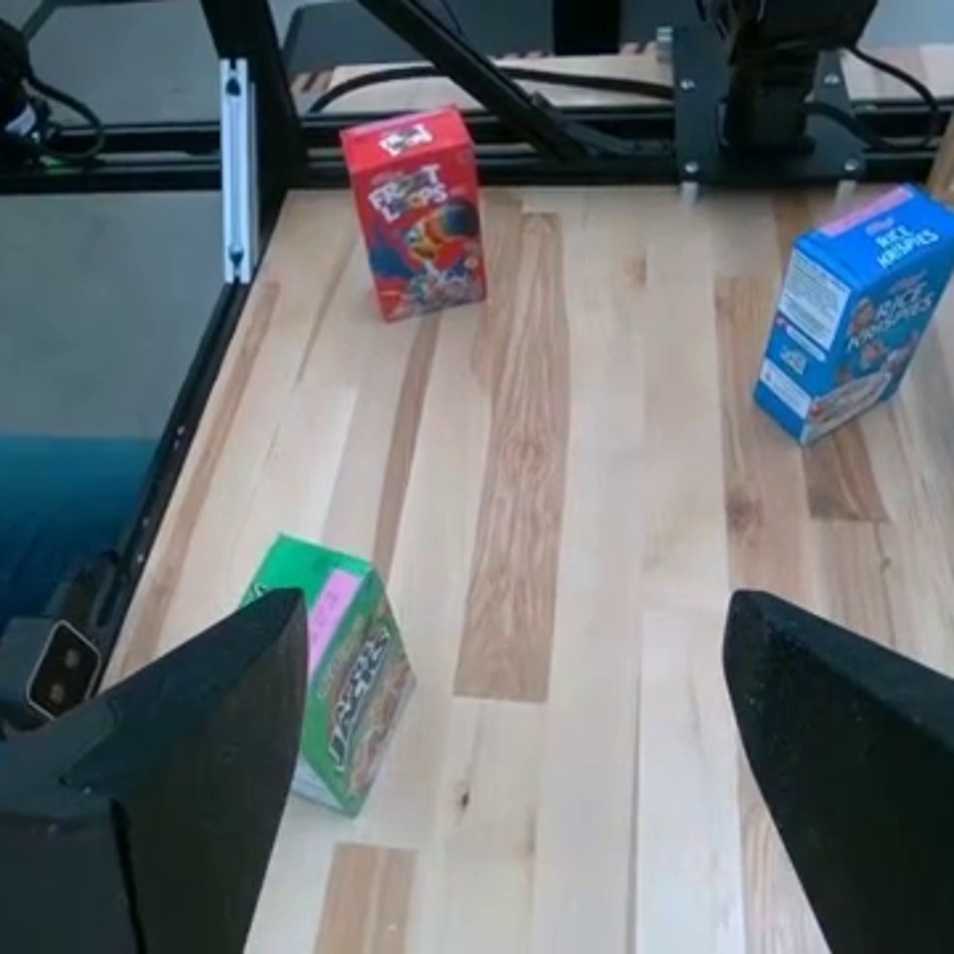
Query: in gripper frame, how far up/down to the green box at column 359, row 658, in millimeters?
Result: 133 millimeters down
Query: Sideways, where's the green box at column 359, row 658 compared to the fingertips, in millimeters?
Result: 43 millimeters to the left
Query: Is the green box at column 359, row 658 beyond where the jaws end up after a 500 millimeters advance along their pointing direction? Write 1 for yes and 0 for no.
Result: 0
